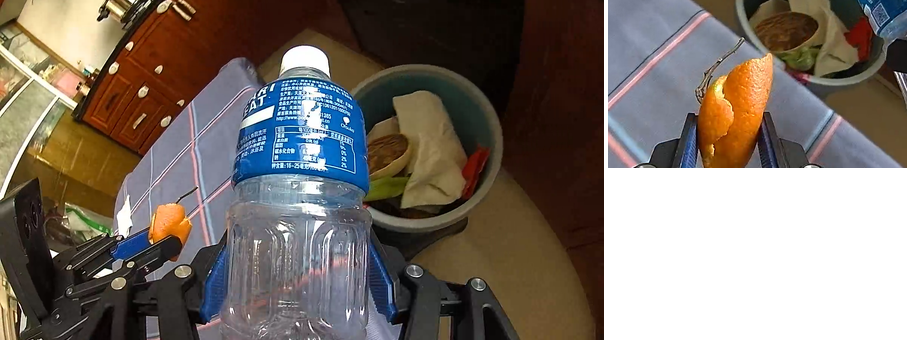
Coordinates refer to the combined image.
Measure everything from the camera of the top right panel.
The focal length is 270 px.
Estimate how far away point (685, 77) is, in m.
0.235
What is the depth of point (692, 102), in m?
0.225
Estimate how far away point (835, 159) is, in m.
0.205
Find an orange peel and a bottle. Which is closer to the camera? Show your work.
Orange peel: pixel (736, 117), depth ≈ 10.9 cm
Bottle: pixel (905, 16), depth ≈ 13.5 cm
Comparison: 10.9 < 13.5
Closer to the camera: orange peel
